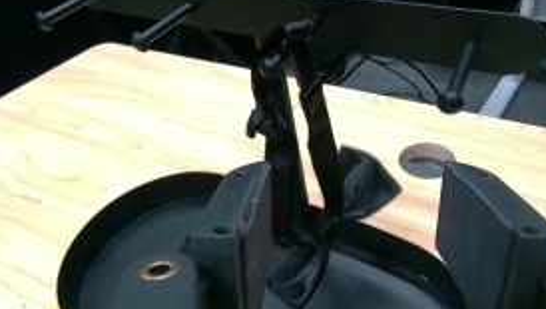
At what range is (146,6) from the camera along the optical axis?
243 mm

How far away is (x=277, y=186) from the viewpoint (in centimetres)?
22.4

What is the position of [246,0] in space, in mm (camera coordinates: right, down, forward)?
(-11, -69, 203)

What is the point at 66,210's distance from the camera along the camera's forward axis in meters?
0.411

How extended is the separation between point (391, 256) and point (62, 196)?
12.29 inches

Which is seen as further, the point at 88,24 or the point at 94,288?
the point at 88,24

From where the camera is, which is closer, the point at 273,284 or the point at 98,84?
the point at 273,284

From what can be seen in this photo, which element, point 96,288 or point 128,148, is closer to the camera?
point 96,288

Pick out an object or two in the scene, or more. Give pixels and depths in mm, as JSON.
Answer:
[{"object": "bow", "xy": [337, 212], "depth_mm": 246}]

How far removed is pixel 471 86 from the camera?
1.528m

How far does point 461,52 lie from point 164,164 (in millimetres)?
337

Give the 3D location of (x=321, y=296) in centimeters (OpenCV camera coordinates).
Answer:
(3.3, 9.6, 28.6)

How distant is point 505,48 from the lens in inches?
6.10

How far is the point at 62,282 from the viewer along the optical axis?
31.1cm

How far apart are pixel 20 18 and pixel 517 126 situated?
1.238 metres

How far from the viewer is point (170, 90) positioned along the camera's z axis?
0.552 m

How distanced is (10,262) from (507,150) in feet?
1.413

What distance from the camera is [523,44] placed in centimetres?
15.1
